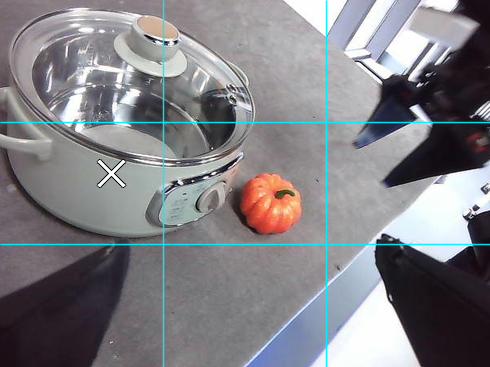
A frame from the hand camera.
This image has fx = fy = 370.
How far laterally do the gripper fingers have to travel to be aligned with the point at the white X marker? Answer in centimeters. Left by 12.2 cm.
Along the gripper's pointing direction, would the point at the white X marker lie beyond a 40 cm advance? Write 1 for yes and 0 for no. 0
